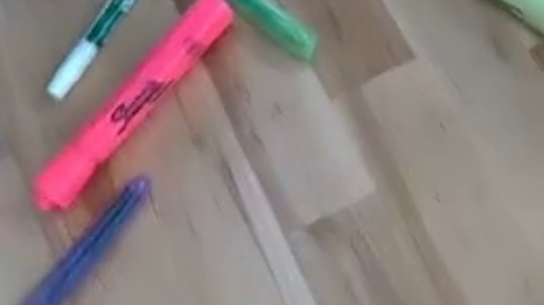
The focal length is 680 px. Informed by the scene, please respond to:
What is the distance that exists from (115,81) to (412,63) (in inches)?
5.42

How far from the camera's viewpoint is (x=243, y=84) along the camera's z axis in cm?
31.4

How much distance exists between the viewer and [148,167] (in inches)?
11.96

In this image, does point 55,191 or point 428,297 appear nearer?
point 428,297

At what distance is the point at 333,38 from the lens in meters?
0.317

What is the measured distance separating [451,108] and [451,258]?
67 mm

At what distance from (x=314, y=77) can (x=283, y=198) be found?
0.194 ft

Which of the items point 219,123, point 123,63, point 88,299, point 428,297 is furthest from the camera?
point 123,63

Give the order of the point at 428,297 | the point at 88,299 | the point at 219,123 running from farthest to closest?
the point at 219,123 → the point at 88,299 → the point at 428,297

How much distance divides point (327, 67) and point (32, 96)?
0.141 meters

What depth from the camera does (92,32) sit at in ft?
1.081

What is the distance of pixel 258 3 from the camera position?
324 millimetres

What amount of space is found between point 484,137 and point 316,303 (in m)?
0.100

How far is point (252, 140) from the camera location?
301 mm

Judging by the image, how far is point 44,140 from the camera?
1.044 feet

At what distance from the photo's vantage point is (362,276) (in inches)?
10.50

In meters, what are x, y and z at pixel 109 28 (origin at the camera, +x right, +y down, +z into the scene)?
(-0.077, -0.058, 0.332)

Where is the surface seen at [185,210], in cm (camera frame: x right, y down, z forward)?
(-3.7, 2.5, 29.2)

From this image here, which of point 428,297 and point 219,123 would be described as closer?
point 428,297

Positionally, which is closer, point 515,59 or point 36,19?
point 515,59

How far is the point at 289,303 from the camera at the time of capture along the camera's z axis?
26.7cm

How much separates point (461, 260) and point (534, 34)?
11.0 cm

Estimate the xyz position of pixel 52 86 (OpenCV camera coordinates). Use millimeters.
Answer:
(-100, -30, 321)
